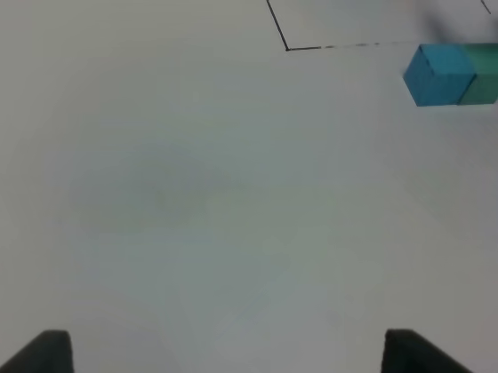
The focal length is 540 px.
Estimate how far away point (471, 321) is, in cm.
35.6
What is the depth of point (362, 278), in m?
0.37
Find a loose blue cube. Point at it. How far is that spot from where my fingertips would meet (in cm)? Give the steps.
Where the fingertips would meet: pixel (233, 348), depth ≈ 12.4 cm
Loose blue cube: pixel (439, 75), depth ≈ 43.8 cm
Forward = object depth - fingertip depth = 43.8 - 12.4 = 31.4 cm
Right of the fingertips ≈ 17.5 cm
Down from the fingertips ≈ -14.4 cm
Total distance = √(forward² + right² + down²) = √(31.4² + 17.5² + (-14.4)²) = 38.7 cm
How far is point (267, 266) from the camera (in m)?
0.37
